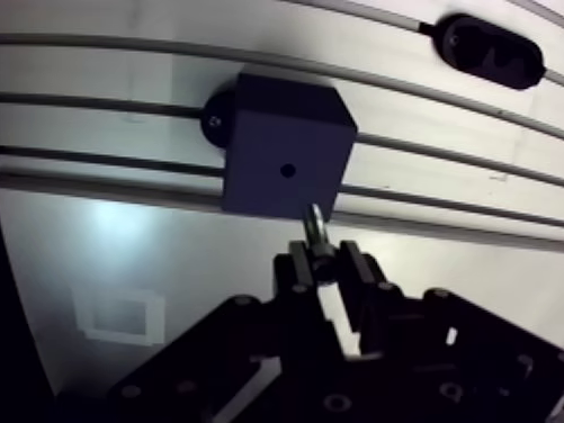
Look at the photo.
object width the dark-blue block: 7.3 cm
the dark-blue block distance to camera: 25.7 cm
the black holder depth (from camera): 25.3 cm
